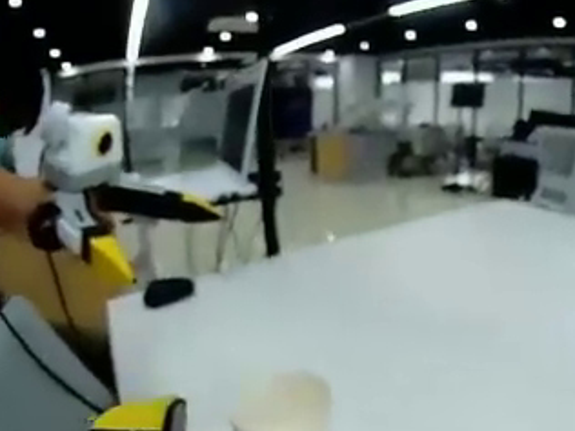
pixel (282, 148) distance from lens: 6.601 meters.
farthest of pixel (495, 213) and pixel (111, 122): Pixel (495, 213).
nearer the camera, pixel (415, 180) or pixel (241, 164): Pixel (241, 164).
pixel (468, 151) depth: 5.431 meters.
